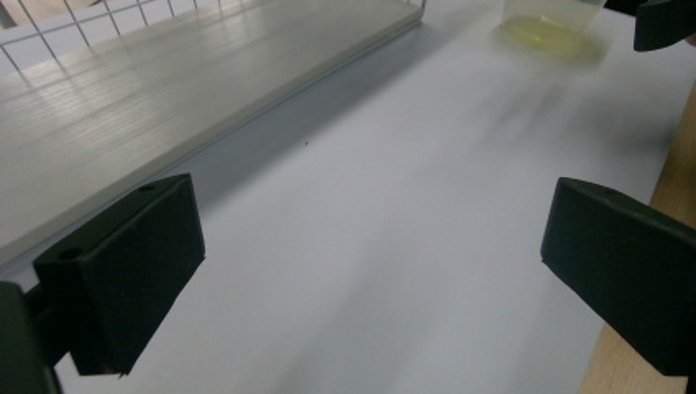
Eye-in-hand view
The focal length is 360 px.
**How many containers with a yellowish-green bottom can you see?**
There is one such container.

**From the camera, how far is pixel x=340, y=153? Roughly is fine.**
24 cm

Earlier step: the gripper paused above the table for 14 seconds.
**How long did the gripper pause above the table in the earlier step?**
It paused for 14 seconds.

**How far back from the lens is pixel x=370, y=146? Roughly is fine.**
25 cm

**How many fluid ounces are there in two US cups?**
16 fluid ounces

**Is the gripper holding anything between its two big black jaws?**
No, the space between the jaws is empty.

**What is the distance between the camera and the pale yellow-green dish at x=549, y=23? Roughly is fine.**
34 cm

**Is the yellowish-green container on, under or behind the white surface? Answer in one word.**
On

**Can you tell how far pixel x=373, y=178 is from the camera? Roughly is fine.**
23 cm

